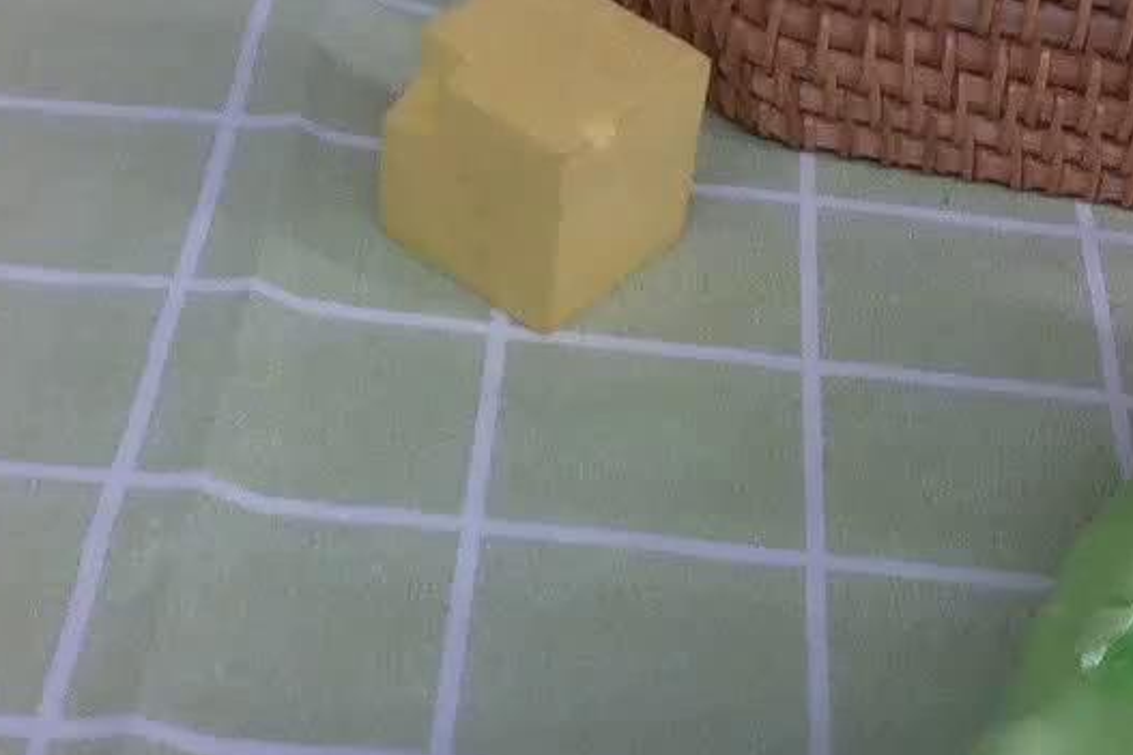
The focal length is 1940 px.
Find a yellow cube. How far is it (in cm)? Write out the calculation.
Position in the image: (542, 123)
Opposite edges: (465, 284), (622, 10)
Size in the image = √((622 - 465)² + (284 - 10)²) = 316 px
Physical size ≈ 4.7 cm
Depth = focal length × physical size / size in the image = 1940 × 4.7 / 316 = 28.9 cm
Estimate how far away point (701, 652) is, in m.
0.255
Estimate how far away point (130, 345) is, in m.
0.279
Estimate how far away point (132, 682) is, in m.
0.240
